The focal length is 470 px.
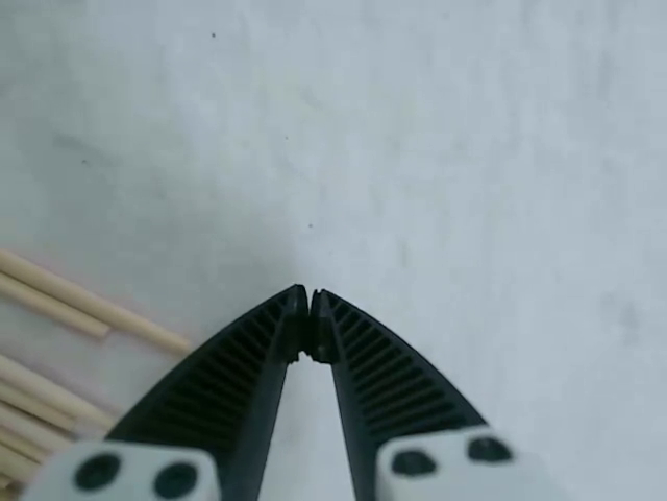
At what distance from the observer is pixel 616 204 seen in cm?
15.0

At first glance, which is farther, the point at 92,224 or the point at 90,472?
the point at 92,224

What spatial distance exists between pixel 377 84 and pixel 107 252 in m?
0.094

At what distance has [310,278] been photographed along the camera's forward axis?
5.66 inches

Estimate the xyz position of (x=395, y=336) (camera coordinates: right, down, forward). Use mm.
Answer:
(12, 20, 111)

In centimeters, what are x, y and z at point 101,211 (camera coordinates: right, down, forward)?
(-7.1, -1.2, 13.9)

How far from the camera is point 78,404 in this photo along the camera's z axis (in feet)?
0.459

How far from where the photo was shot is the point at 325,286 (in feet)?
0.473

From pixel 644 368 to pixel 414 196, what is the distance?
95mm

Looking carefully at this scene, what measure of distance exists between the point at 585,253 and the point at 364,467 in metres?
0.105

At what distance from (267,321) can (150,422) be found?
0.037m

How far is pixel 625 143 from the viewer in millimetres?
148

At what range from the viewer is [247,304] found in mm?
143

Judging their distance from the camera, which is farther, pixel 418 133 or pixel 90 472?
pixel 418 133

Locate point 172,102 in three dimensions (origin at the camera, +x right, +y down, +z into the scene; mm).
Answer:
(-50, -43, 138)

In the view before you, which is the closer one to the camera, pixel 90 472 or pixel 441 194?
pixel 90 472

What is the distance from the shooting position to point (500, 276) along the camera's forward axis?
149mm

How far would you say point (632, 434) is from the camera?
154 mm

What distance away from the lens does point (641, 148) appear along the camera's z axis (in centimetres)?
14.8

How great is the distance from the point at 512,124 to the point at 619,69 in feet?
0.124
